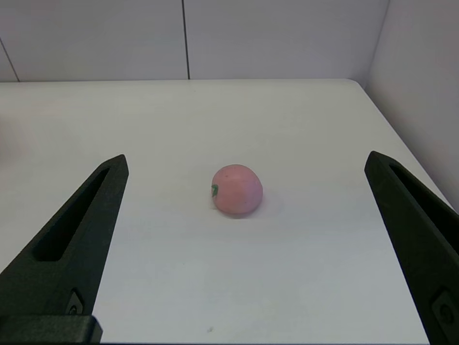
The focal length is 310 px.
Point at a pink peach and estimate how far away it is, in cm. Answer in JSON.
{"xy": [237, 185], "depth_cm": 34.3}
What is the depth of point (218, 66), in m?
0.69
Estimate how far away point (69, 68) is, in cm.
69.8
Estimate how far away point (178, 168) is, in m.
0.45
